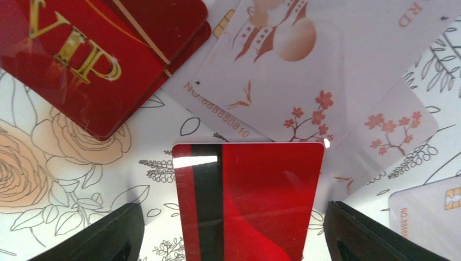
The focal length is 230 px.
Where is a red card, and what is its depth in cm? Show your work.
Position in the image: (247, 183)
Edge pixels: (179, 202), (312, 202)
Span in the image = 312 - 179 = 133 px
Physical span ~ 5.4 cm
Depth = focal length * physical span / span in the image = 230 * 5.4 / 133 = 9.3 cm
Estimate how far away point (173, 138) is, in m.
0.08
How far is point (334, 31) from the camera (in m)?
0.07
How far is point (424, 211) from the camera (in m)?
0.10
